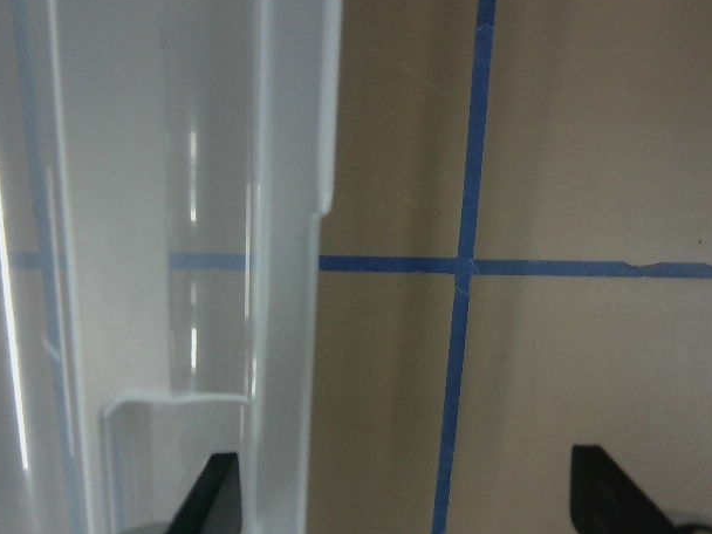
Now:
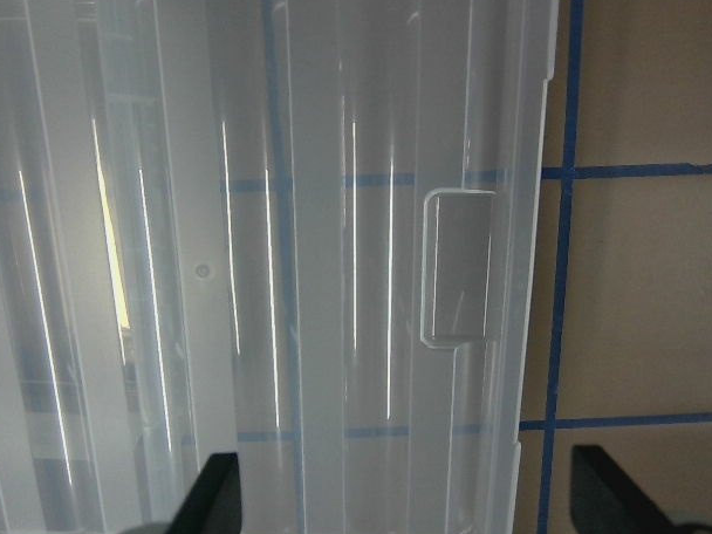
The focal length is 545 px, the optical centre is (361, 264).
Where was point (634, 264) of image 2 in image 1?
[548, 386]
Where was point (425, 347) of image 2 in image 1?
hidden
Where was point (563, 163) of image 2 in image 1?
[459, 253]
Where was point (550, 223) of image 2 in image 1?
[440, 330]
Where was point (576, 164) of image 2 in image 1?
[476, 255]
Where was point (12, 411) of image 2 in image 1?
out of view
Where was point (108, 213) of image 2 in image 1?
out of view
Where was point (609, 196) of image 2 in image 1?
[519, 299]
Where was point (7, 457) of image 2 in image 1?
out of view
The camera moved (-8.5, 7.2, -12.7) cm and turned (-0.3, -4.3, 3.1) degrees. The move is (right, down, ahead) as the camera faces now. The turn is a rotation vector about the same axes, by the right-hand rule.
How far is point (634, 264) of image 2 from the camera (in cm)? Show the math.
Same point in image 1: (548, 386)
Lens distortion: small
Corrected for the turn = (548, 386) rotated by (0.3, 4.3, -3.1) degrees = (601, 375)
Disparity in y = 375 - 264 = 111 px
Pixels from centre = 375 - 264 = 111 px
Depth = (focal length * move down - pixels from centre * move ahead) / disparity = (545 * 7.2 - 111 * (-12.7)) / 111 = (3924 - (-1409.7)) / 111 = 5333.7 / 111 = 48.1 cm
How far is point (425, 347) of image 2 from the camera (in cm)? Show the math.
Same point in image 1: hidden, so can't triangulate
Depth: about 42.0 cm
